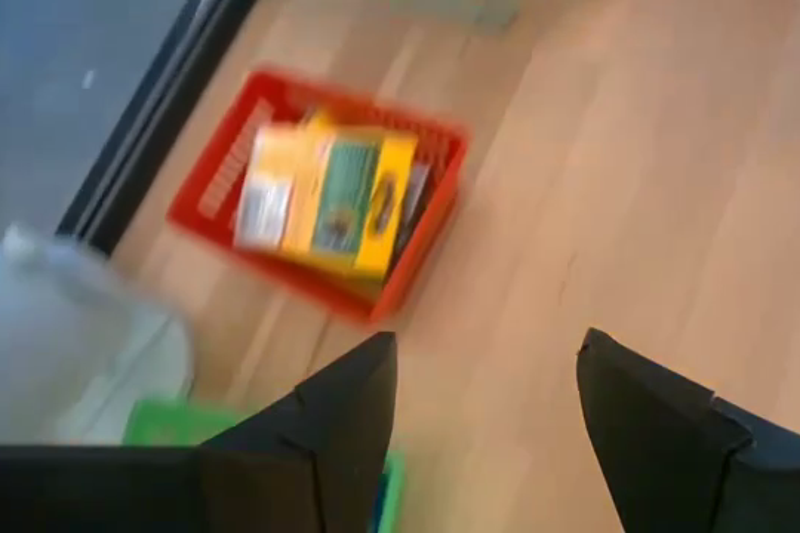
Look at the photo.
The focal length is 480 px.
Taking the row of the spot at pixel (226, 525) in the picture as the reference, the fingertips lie above it.
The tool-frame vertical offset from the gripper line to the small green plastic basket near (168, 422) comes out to 10.7 centimeters down.
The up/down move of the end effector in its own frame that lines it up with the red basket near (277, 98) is 5.5 centimeters up.
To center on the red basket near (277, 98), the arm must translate left.
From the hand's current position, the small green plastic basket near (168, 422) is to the left.
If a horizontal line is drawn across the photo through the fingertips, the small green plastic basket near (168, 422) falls below it.
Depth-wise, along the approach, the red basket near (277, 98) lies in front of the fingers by 22.3 centimeters.
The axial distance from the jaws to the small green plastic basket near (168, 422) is 11.3 centimeters.
